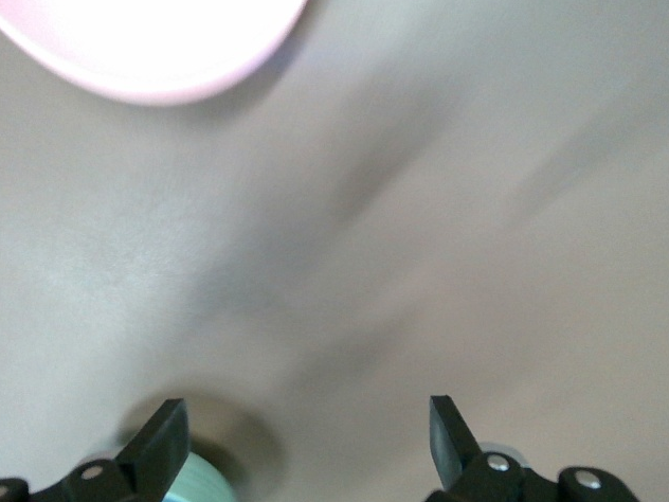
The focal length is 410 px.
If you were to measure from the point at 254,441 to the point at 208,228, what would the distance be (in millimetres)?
172

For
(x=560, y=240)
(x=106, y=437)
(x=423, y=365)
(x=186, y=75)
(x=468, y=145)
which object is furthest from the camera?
(x=106, y=437)

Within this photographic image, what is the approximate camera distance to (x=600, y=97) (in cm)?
20.0

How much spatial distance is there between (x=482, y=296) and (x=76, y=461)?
1.099 feet

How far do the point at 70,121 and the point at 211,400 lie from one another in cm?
19.8

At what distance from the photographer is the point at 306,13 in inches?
7.48

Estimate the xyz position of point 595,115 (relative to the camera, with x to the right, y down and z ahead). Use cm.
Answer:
(13.2, -6.8, 20.3)

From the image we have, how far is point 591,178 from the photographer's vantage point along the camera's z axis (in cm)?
21.7

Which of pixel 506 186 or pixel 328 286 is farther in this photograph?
pixel 328 286

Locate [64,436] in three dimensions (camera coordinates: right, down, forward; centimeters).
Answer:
(-20.8, 14.3, 31.3)

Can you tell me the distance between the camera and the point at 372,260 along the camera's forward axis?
0.792ft

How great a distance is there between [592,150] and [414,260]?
0.11 metres

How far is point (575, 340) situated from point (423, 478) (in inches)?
6.23

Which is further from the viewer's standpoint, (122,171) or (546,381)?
(546,381)

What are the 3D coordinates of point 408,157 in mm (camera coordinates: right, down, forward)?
(39, -49, 216)

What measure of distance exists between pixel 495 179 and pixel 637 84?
3.06 inches

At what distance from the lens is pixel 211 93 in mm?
206

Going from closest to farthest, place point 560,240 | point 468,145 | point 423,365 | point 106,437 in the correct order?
1. point 468,145
2. point 560,240
3. point 423,365
4. point 106,437

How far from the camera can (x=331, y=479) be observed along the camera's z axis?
12.67 inches

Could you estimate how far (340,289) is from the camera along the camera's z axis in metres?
0.25

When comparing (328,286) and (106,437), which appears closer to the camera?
(328,286)

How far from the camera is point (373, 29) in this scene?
19.2cm

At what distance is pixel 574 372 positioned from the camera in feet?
0.89
